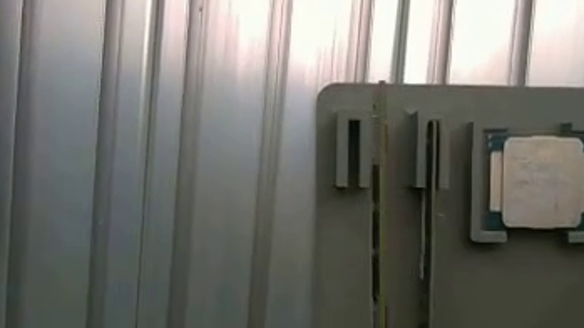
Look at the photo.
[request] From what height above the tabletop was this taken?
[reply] 33 centimetres
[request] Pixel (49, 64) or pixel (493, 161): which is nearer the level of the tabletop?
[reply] pixel (49, 64)
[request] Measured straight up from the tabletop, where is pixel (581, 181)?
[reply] 2 centimetres
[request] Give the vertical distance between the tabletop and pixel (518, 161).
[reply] 2 centimetres
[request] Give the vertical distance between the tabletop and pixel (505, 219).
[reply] 2 centimetres
